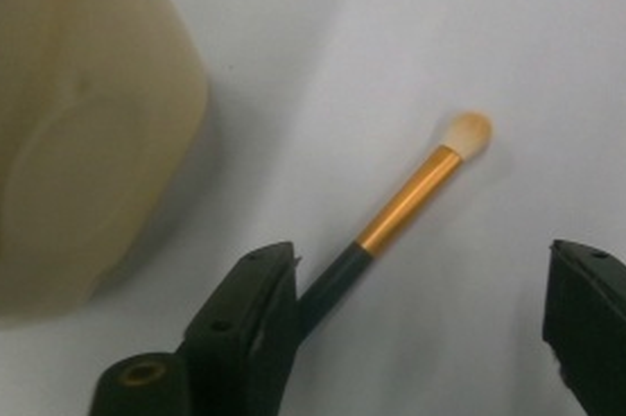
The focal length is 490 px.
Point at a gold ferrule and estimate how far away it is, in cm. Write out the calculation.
Pixel: (444, 161)
Edge pixels: (365, 250), (452, 152)
Size in the image = √((452 − 365)² + (250 − 152)²) = 131 px
Real size ≈ 3.5 cm
Distance = focal length × real size ÷ size in the image = 490 × 3.5 ÷ 131 = 13.1 cm
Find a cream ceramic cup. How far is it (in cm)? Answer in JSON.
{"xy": [50, 75], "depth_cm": 7.2}
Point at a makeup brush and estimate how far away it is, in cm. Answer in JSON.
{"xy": [466, 139], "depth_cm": 13.2}
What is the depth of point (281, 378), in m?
0.086
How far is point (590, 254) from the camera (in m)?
0.092
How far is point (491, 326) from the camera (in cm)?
13.2
